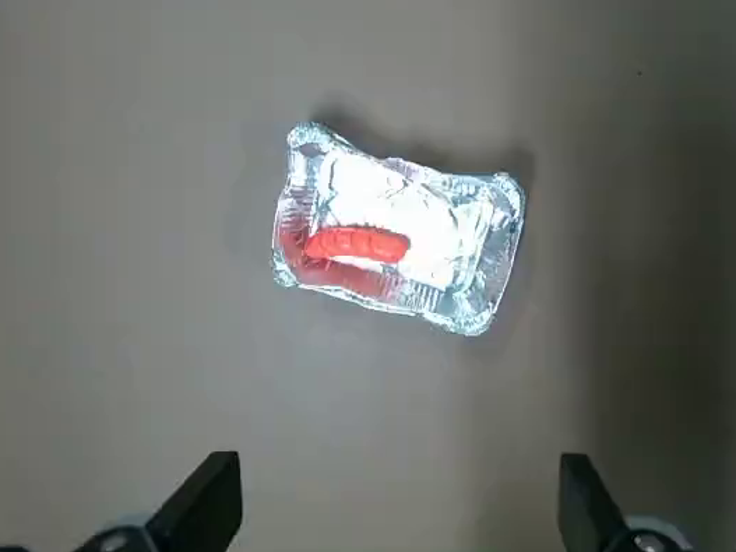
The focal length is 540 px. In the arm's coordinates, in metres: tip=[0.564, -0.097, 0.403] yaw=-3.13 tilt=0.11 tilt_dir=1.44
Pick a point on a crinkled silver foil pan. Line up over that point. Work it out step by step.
Crinkled silver foil pan: pixel (458, 229)
Going straight down, the gripper lands at: (436, 246)
Gap right in the picture ~ 0.022 m
Gap up in the picture ~ 0.018 m
Picture right, in the arm's axes = (cos(yaw), sin(yaw)) = (cos(-3.13), sin(-3.13)) = (-1.000, -0.012)
Picture up, in the arm's axes = (-sin(yaw), cos(yaw)) = (0.012, -1.000)
Move = gap right * picture right + gap up * picture up = 0.022 * (-1.000, -0.012) + 0.018 * (0.012, -1.000) = (-0.022, -0.018) m
Goal = tip + move = (0.564, -0.097) + (-0.022, -0.018) = (0.542, -0.115) m
Length of the move = sqrt((-0.022)**2 + (-0.018)**2) = 0.028 m
Lined up before the move (within 0.02 m)? 0.028 >= 0.02, so no
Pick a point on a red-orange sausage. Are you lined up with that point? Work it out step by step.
Red-orange sausage: pixel (344, 245)
Going straight down, the gripper lands at: (436, 246)
Gap right in the picture ~ -0.091 m
Gap up in the picture ~ 0.002 m
Picture right, in the arm's axes = (cos(yaw), sin(yaw)) = (cos(-3.13), sin(-3.13)) = (-1.000, -0.012)
Picture up, in the arm's axes = (-sin(yaw), cos(yaw)) = (0.012, -1.000)
Move = gap right * picture right + gap up * picture up = -0.091 * (-1.000, -0.012) + 0.002 * (0.012, -1.000) = (0.091, -0.001) m
Goal = tip + move = (0.564, -0.097) + (0.091, -0.001) = (0.655, -0.098) m
Length of the move = sqrt(0.091**2 + (-0.001)**2) = 0.091 m
Lined up (within 0.02 m)? 0.091 >= 0.02, so no
